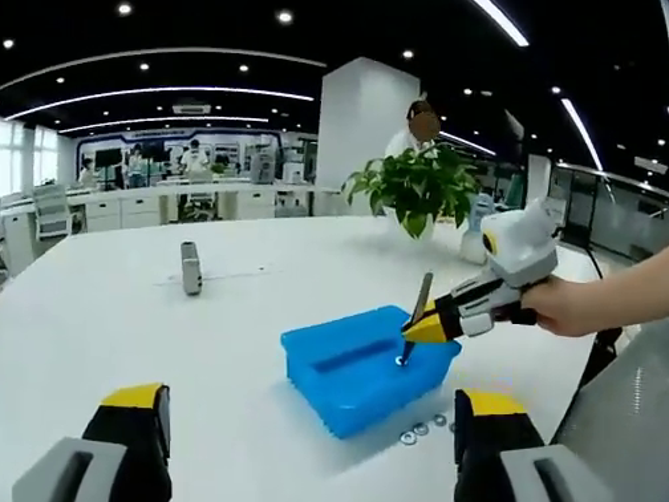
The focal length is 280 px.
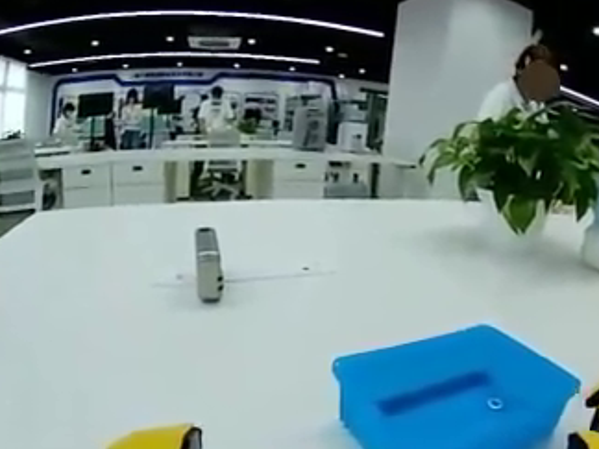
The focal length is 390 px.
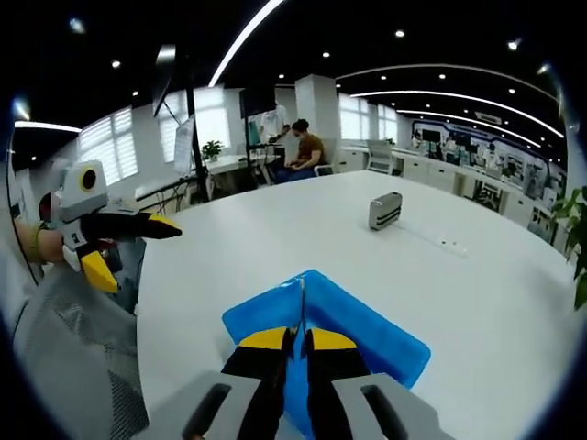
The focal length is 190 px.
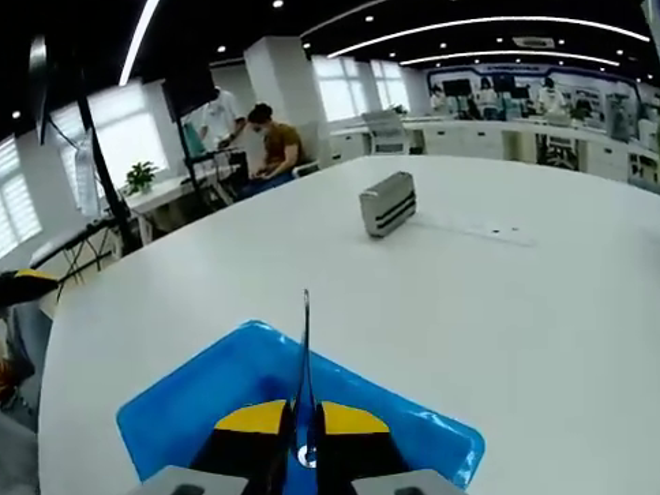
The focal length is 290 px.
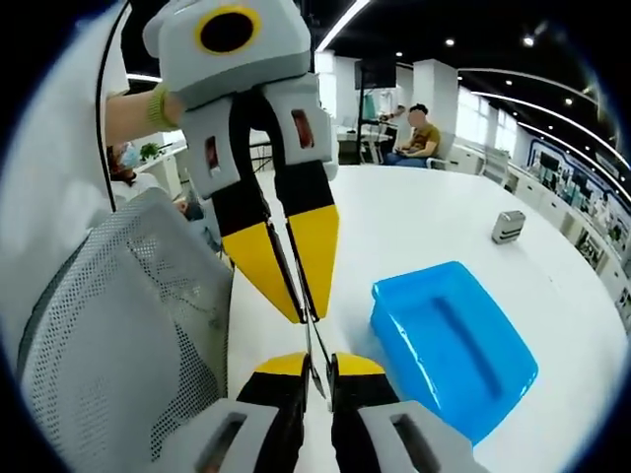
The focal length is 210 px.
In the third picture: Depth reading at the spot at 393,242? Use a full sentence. The distance between the lens and the spot at 393,242 is 36.4cm.
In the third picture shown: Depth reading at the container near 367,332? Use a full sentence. The container near 367,332 has a depth from the camera of 16.7cm.
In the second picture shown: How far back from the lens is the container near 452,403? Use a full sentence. The image puts the container near 452,403 at a depth of 28.7cm.
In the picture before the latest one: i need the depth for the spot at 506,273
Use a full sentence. The spot at 506,273 has a depth from the camera of 26.9cm.
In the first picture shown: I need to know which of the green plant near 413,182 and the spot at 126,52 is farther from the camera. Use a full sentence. Between the green plant near 413,182 and the spot at 126,52, the one lying at greater depth is the spot at 126,52.
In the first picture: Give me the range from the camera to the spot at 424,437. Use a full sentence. The distance between the lens and the spot at 424,437 is 20.9cm.
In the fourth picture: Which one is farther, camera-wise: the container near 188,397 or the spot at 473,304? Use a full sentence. Between the container near 188,397 and the spot at 473,304, the one lying at greater depth is the spot at 473,304.
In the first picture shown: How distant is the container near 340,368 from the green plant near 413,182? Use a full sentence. Taking depth into account, the green plant near 413,182 and the container near 340,368 are 51.8cm apart.
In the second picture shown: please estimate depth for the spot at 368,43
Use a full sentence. The camera sees the spot at 368,43 at a depth of 511.9cm.
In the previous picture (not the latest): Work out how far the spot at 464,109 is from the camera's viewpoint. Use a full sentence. As far as I can tell, the spot at 464,109 is 417.8cm from the camera.
